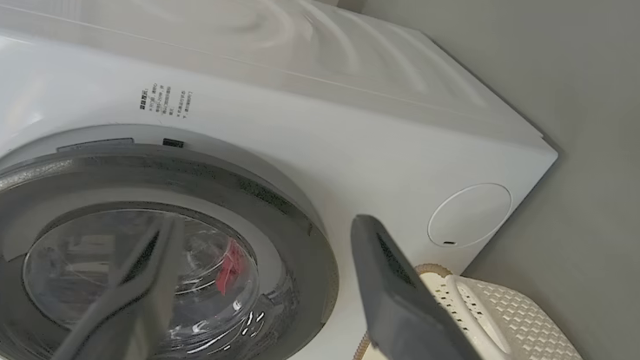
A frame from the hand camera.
From where this photo was taken, how far away is pixel <508, 199>?
21.7 inches
How far would I have to move to get from pixel <551, 92> to pixel <18, 166> in a straight line?
23.9 inches
Has pixel <614, 347> got more than 8 inches of space between it and the camera? Answer yes or no.
yes
what depth is pixel <551, 92> at
21.9 inches
How far is pixel <589, 97> from where the picture was taken?
20.1 inches
32 inches: is pixel <485, 232> farther than that from the camera? Answer yes or no.
no
